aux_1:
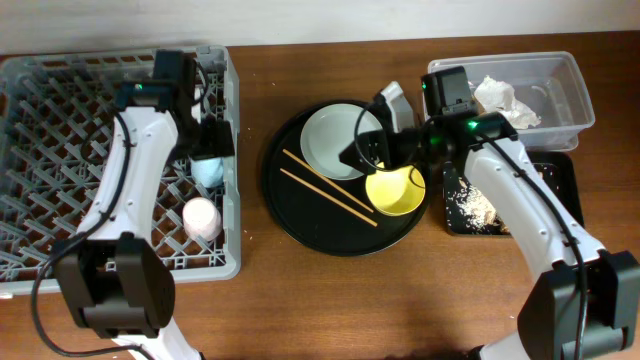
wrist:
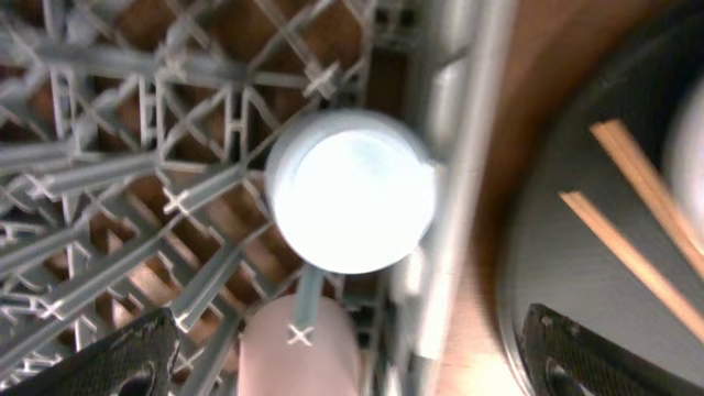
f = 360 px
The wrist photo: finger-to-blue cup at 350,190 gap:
4.6 centimeters
